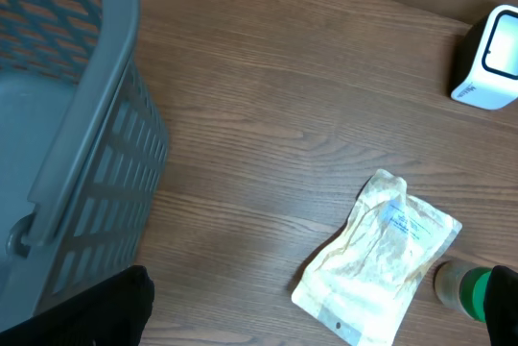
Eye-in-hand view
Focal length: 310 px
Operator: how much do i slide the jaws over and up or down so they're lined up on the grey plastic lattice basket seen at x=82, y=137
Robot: Left by 0.115m, up by 0.018m.
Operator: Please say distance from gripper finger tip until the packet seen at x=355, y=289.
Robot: 0.345m.
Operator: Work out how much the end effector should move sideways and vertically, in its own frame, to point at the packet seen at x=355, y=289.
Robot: Right by 0.067m, down by 0.246m.
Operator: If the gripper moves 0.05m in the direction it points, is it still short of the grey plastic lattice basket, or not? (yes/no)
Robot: Yes.
